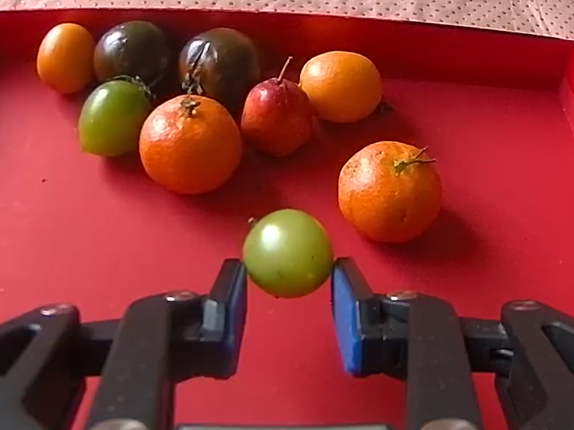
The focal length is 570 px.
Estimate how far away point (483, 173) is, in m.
0.239
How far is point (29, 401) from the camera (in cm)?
6.6
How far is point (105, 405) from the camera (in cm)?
6.5
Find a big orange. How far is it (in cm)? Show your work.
Location: (189, 145)
Endpoints: (139, 144), (242, 144)
Size in the image = 242 - 139 = 103 px
Actual size ≈ 4.0 cm
Depth = focal length * actual size / size in the image = 570 * 4.0 / 103 = 22.1 cm
